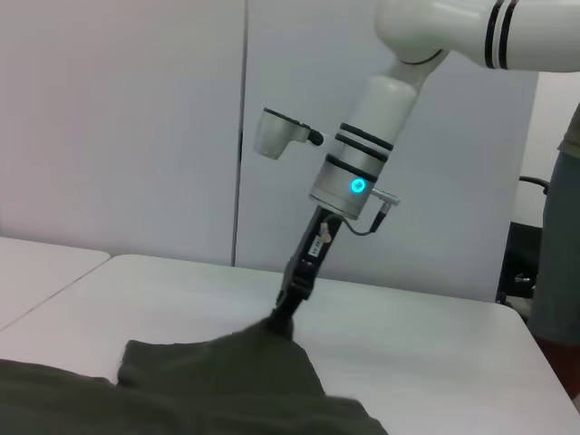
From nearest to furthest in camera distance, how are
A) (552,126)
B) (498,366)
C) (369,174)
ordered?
(369,174)
(498,366)
(552,126)

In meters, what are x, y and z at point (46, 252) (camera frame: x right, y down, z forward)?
(-0.350, 0.047, 0.822)

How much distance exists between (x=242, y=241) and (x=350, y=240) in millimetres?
160

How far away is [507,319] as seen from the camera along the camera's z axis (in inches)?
28.56

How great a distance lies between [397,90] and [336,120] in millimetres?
279

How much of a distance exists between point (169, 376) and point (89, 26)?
50.7cm

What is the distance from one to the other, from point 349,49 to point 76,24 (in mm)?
376

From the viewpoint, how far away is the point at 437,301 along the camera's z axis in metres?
0.765

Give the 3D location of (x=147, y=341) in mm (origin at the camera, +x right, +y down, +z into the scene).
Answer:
(-145, 128, 589)

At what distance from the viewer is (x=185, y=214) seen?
2.709 feet

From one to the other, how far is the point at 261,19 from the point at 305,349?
434mm

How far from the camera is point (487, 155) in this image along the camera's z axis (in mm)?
751

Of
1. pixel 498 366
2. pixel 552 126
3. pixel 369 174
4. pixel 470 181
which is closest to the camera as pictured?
pixel 369 174

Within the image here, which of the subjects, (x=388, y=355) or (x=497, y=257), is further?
(x=497, y=257)

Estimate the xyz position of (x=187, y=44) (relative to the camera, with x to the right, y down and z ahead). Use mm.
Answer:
(-132, -241, 758)

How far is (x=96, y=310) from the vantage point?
650 mm

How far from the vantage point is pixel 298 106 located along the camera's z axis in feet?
2.504

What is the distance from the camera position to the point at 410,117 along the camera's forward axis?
2.457 ft

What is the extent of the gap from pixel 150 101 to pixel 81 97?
0.336ft

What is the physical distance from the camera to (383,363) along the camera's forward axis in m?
0.582

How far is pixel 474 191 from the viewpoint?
76.5cm

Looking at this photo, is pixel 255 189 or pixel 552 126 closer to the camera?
pixel 255 189

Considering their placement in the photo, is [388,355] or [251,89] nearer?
[388,355]
